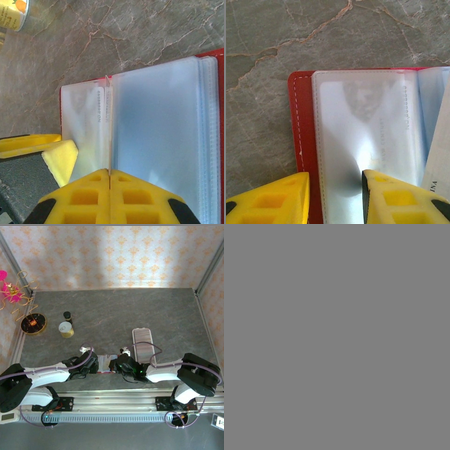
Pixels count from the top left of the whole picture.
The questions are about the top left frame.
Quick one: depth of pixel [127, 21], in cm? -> About 13.8 cm
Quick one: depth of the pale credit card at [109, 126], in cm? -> About 13.2 cm
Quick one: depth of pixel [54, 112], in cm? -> About 21.2 cm
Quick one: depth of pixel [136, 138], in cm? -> About 11.5 cm
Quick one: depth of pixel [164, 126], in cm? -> About 10.3 cm
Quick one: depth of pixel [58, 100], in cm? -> About 20.5 cm
